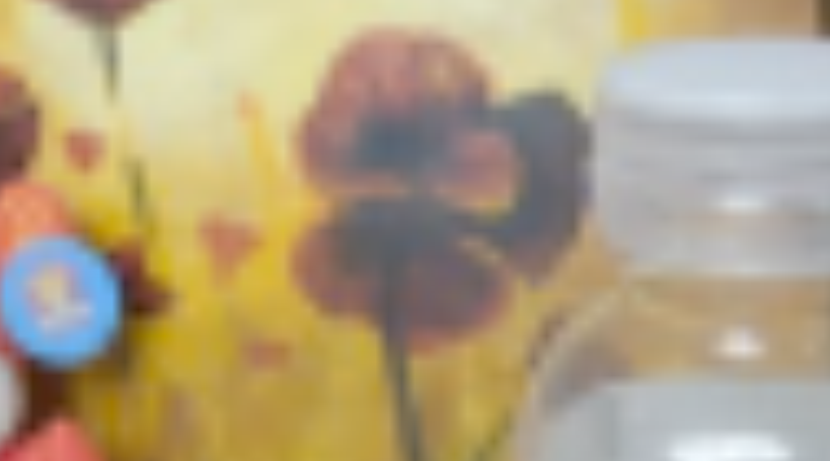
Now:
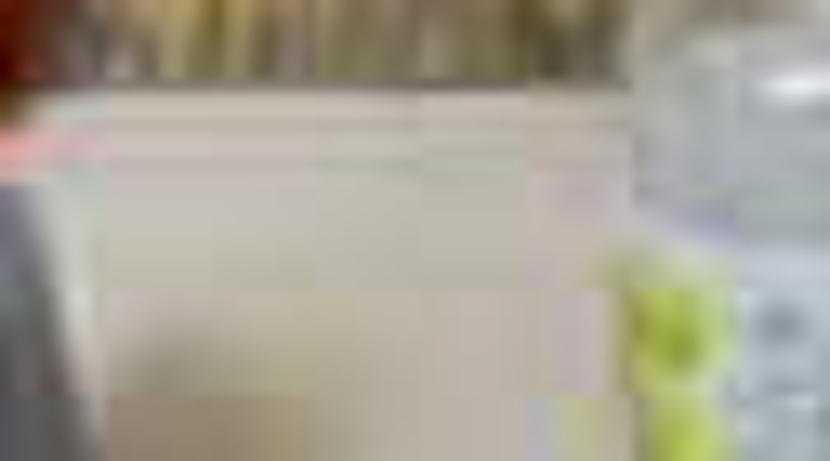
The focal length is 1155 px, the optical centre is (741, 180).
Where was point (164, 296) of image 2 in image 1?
out of view
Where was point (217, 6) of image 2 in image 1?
out of view
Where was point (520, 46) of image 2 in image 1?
out of view
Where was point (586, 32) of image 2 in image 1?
out of view
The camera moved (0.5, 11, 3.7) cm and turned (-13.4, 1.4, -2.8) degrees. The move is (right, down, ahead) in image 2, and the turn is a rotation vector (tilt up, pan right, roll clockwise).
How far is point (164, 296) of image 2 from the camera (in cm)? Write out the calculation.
In image 1: out of view, so can't triangulate
Depth ≈ 33.0 cm
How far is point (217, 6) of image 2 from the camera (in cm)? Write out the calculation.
In image 1: out of view, so can't triangulate
Depth ≈ 42.4 cm
